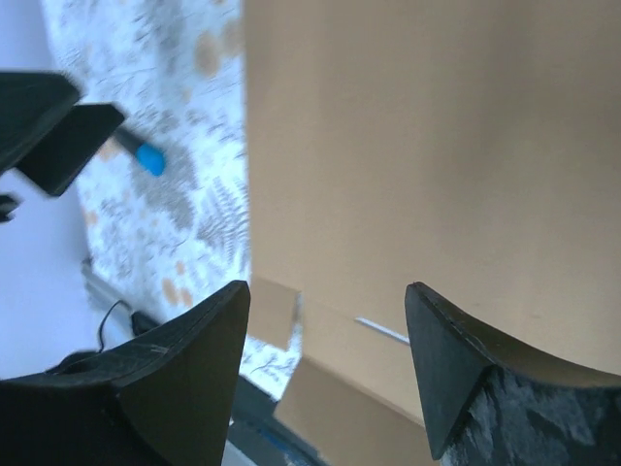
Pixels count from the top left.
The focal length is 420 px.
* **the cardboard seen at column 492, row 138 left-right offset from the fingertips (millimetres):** right by 91
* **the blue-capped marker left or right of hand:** left
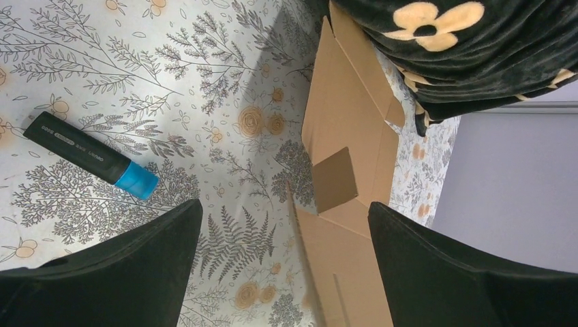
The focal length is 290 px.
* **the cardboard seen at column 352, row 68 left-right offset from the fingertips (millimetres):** right by 91
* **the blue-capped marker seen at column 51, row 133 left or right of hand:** left
